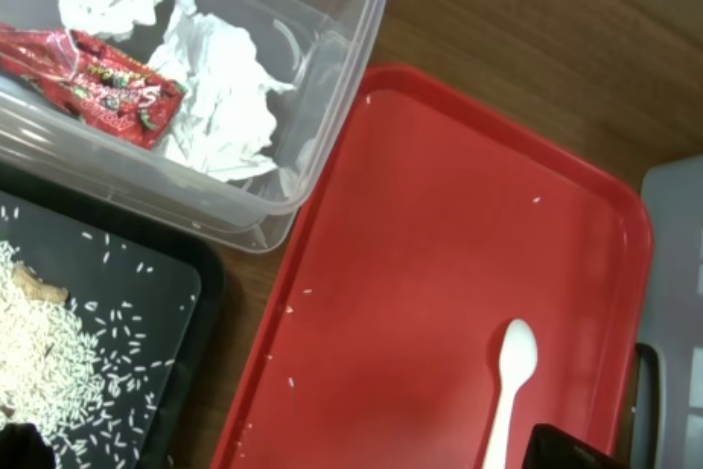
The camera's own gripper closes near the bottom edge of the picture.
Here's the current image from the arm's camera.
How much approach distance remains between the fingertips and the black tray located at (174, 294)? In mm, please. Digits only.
210
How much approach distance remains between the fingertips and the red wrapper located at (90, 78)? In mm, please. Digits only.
251
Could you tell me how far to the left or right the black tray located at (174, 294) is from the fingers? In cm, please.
7.4 left
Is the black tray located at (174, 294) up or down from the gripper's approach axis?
down
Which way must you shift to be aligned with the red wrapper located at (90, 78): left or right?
left
